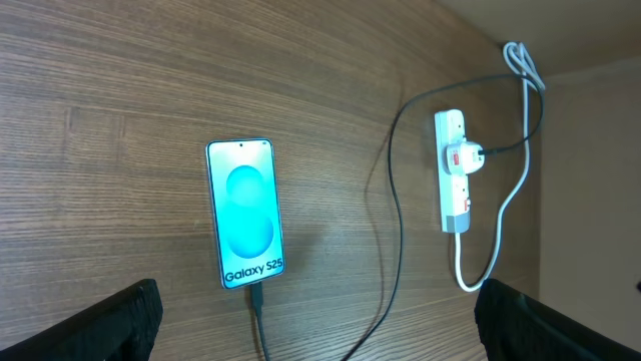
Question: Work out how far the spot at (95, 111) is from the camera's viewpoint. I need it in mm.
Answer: about 263 millimeters

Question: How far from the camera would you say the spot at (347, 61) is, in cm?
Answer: about 43.1 centimeters

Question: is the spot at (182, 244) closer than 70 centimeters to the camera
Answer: yep

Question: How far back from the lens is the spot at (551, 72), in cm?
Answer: about 81.2 centimeters

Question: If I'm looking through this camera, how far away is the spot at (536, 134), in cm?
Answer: about 81.1 centimeters

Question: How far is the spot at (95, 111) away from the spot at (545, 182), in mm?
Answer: about 936 millimeters

